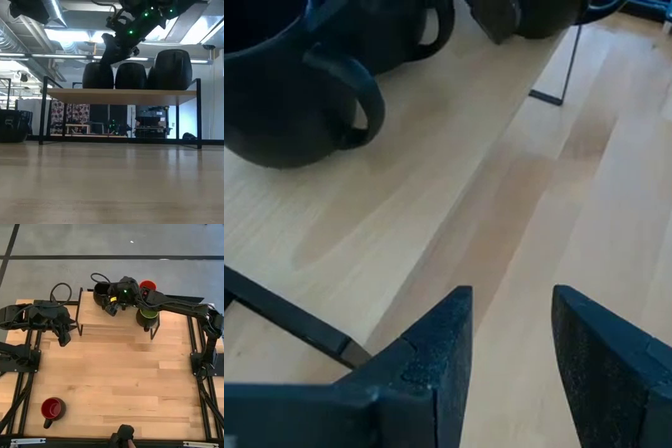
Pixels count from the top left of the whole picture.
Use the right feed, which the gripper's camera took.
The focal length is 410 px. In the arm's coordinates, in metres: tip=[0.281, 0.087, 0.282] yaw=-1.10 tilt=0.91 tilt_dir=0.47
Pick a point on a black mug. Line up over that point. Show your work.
Black mug: at (257, 79)
Where the gripper would land: (485, 429)
Offset right in the picture ≈ -0.126 m
Offset up in the picture ≈ 0.141 m
Picture right, in the arm's axes = (cos(yaw), sin(yaw)) = (cos(-1.10), sin(-1.10)) = (0.454, -0.891)
Picture up, in the arm's axes = (-sin(yaw), cos(yaw)) = (0.891, 0.454)
Move = offset right × picture right + offset up × picture up = -0.126 × (0.454, -0.891) + 0.141 × (0.891, 0.454) = (0.068, 0.176) m
Goal = tip + move = (0.281, 0.087) + (0.068, 0.176) = (0.349, 0.263) m
Length of the move = √(0.068² + 0.176²) = 0.189 m
Already lined up (within 0.02 m)? 0.189 ≥ 0.02, so no
